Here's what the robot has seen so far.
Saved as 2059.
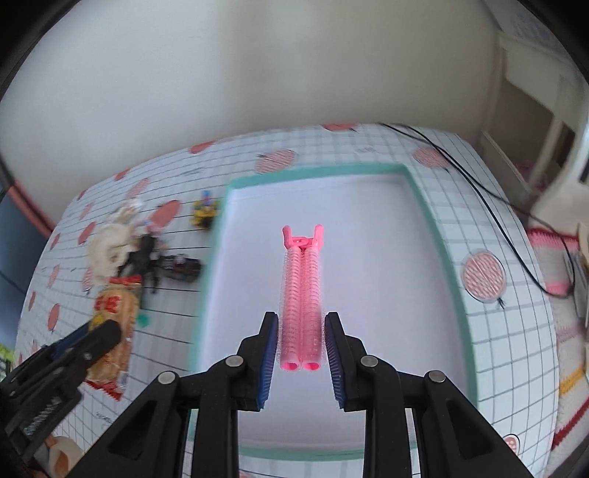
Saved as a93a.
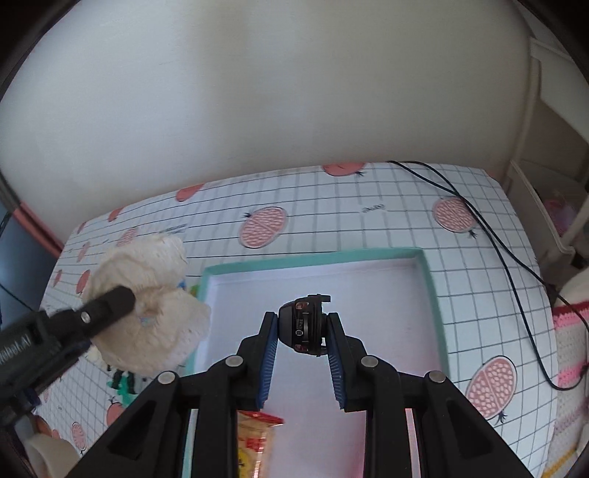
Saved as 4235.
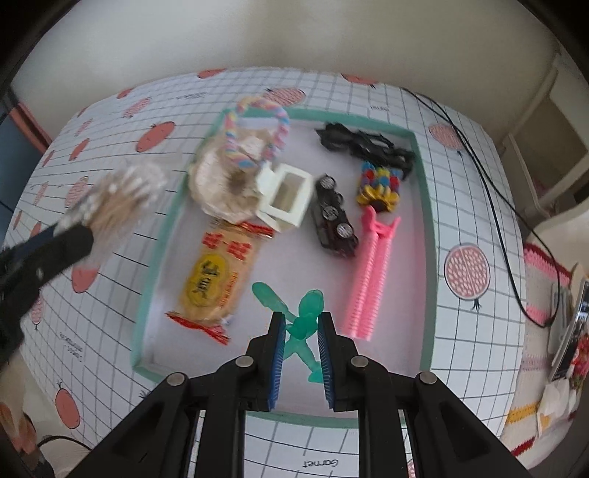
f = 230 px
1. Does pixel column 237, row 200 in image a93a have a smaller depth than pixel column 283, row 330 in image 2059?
No.
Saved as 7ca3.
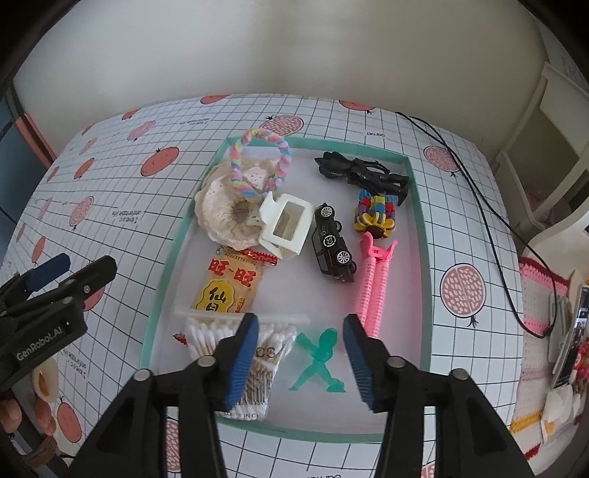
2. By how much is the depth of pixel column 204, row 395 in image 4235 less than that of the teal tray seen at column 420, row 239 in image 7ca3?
13.5 cm.
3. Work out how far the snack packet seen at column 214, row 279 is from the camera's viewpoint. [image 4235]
Roughly 16.1 cm.
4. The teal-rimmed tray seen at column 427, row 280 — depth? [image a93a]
Roughly 18.1 cm.
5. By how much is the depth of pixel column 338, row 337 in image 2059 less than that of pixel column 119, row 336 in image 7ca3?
8.5 cm.
